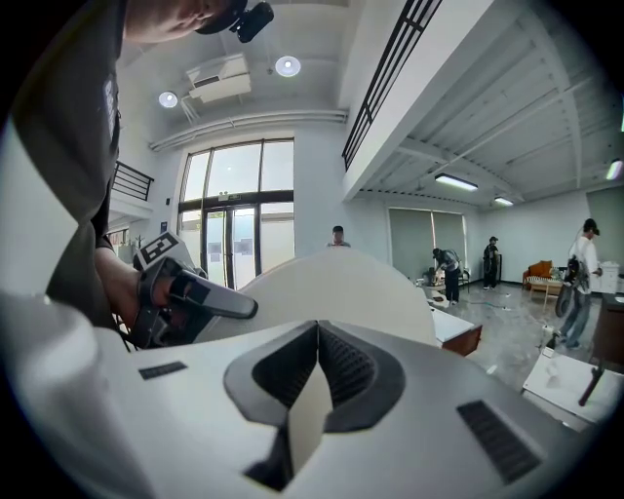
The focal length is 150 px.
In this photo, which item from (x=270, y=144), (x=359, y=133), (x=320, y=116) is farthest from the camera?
(x=270, y=144)

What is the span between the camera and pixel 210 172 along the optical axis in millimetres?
3540

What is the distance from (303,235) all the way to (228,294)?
3257mm

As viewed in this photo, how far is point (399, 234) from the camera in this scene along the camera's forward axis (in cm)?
377.5

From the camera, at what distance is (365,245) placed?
349.1 centimetres

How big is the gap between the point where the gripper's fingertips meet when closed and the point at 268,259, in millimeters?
3674

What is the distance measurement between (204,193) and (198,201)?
0.920 feet

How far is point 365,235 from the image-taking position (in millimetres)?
3502

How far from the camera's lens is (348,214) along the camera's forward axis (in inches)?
137.11

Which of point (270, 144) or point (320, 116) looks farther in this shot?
point (270, 144)

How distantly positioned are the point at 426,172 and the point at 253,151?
446.2 centimetres

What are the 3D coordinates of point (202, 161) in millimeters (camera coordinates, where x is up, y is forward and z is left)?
(2762, 3561, 3614)

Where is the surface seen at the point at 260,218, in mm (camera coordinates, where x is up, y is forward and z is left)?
(765, 3608, 1434)

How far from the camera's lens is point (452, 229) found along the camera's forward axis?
3993 mm

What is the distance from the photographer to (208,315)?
0.133 metres

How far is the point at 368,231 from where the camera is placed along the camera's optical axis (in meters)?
3.514

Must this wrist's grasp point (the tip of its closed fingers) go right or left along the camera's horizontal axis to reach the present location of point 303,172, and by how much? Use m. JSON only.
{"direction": "left", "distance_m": 0.316}

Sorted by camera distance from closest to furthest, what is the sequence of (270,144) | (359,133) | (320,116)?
(359,133) → (320,116) → (270,144)

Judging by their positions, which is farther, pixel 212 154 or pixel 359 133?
pixel 212 154

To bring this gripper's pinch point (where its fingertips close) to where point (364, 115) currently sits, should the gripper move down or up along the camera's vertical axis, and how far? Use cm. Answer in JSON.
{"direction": "up", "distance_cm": 243.0}

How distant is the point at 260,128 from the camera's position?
3393 millimetres

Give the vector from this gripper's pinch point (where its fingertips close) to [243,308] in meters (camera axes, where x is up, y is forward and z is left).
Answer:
(-0.012, 0.037, 0.073)

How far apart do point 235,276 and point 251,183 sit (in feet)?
8.202

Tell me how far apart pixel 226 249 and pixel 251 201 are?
1.396 metres

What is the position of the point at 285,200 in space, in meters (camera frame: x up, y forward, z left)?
(1.233, 3.609, 0.802)

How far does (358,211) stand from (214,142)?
4.783 meters
